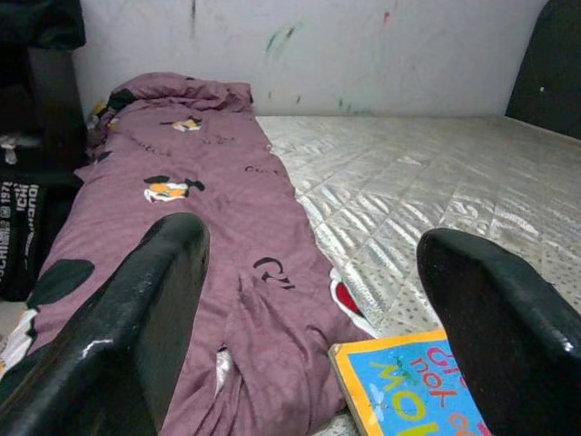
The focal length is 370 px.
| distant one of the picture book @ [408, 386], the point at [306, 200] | The point at [306, 200] |
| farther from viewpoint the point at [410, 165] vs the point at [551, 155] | The point at [551, 155] |
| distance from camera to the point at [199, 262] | 93 millimeters |
